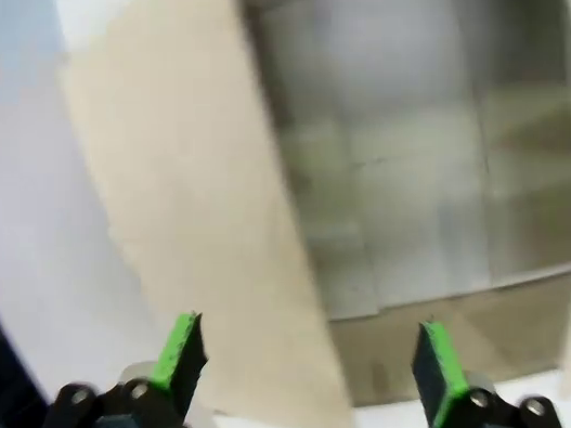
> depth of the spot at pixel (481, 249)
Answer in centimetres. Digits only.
27.7
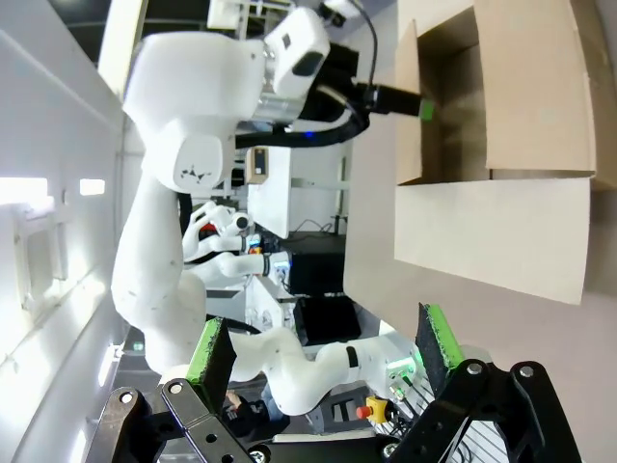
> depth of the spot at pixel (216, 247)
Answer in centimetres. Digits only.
197.6
